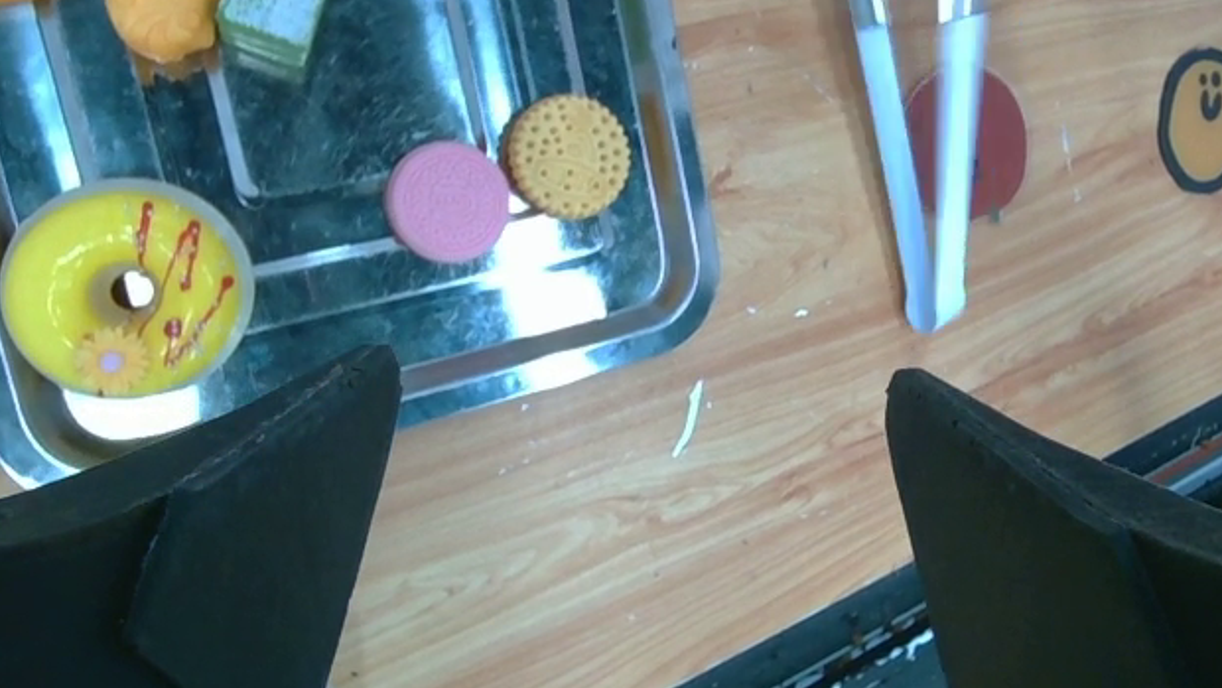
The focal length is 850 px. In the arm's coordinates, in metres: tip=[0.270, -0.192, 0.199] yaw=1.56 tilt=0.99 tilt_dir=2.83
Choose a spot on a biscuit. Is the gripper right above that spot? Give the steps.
Biscuit: at (568, 138)
Going straight down, the gripper lands at: (440, 338)
Gap right in the image ≈ 0.044 m
Gap up in the image ≈ 0.077 m
Image right, in the arm's axes = (cos(yaw), sin(yaw)) = (cos(1.56), sin(1.56)) = (0.011, 1.000)
Image up, in the arm's axes = (-sin(yaw), cos(yaw)) = (-1.000, 0.011)
Move = gap right * image right + gap up * image up = 0.044 * (0.011, 1.000) + 0.077 * (-1.000, 0.011) = (-0.077, 0.045) m
New position = tip + move = (0.270, -0.192) + (-0.077, 0.045) = (0.193, -0.147) m
Distance to move = sqrt((-0.077)^2 + 0.045^2) = 0.089 m
Lined up (within 0.02 m)? 0.089 >= 0.02, so no
